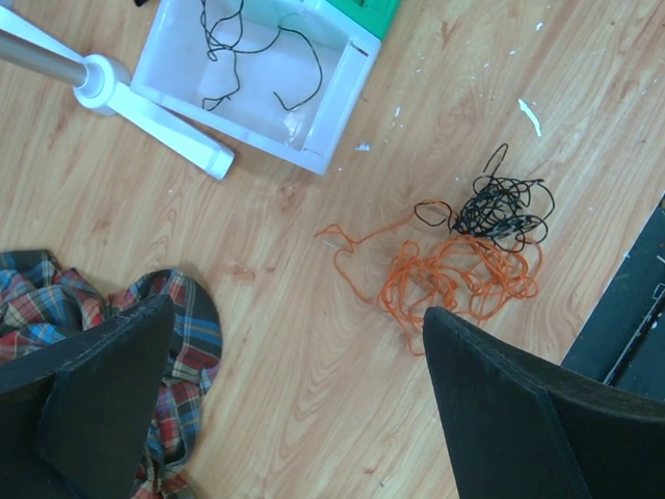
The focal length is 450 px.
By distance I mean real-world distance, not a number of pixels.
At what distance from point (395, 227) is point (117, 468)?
0.325m

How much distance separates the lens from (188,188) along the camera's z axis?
1.497 feet

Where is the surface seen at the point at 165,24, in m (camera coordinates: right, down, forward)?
(-0.143, -0.193, 0.374)

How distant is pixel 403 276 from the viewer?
40.0cm

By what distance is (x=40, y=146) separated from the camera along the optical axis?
0.507 metres

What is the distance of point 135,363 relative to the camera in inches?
4.46

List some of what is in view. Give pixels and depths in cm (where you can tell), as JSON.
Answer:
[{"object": "white bin", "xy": [328, 104], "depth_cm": 37.1}, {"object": "black cable", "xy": [230, 44]}]

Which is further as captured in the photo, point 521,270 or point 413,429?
point 413,429

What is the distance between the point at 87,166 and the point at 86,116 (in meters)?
0.057

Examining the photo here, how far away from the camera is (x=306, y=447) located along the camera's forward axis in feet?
1.404

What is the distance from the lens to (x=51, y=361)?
3.33 inches

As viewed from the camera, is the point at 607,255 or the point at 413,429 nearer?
the point at 607,255

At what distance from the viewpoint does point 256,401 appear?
44.1 centimetres

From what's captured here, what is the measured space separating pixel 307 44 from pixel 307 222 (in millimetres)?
166

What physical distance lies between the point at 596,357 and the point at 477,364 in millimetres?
327

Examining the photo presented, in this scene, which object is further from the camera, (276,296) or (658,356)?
(276,296)

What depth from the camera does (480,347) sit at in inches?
4.17

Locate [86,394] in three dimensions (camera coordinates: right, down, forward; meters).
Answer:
(-0.050, 0.029, 0.087)
